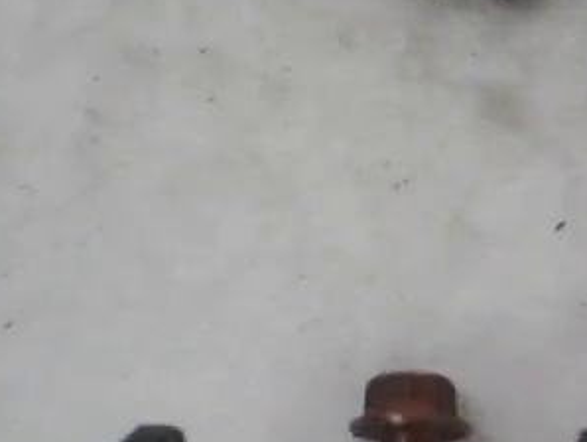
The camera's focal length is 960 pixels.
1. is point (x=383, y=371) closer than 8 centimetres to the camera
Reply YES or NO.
NO
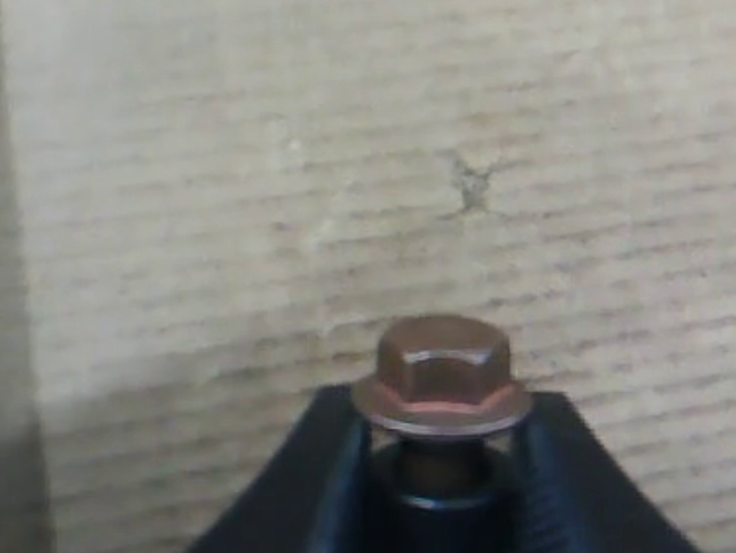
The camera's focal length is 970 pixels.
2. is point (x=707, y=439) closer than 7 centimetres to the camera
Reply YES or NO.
NO
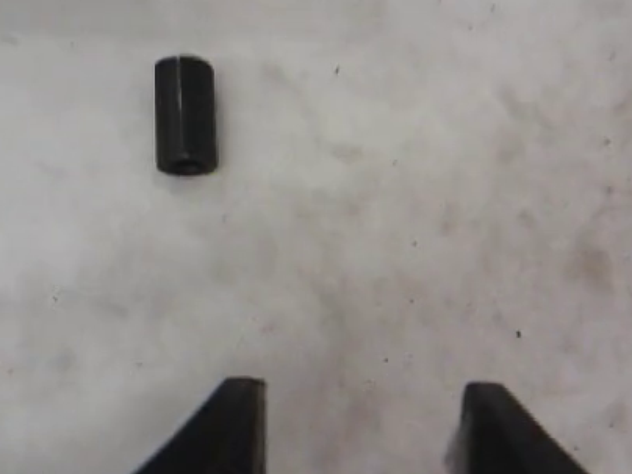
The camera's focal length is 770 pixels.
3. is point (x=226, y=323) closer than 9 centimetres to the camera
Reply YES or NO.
NO
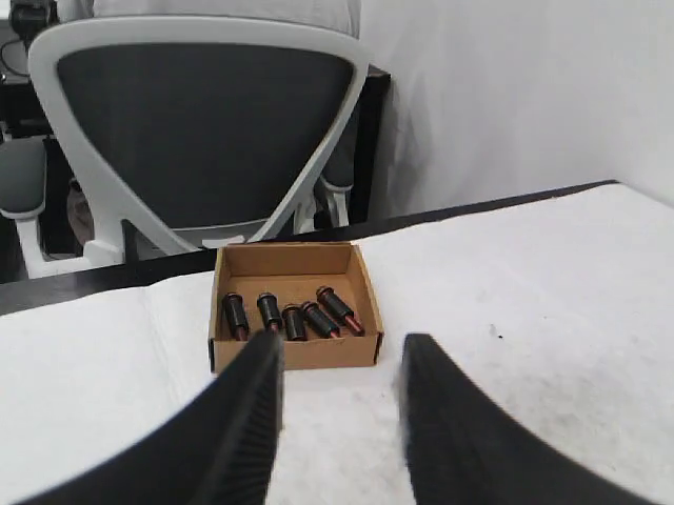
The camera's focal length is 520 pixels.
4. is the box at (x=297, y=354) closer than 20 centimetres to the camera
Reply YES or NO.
NO
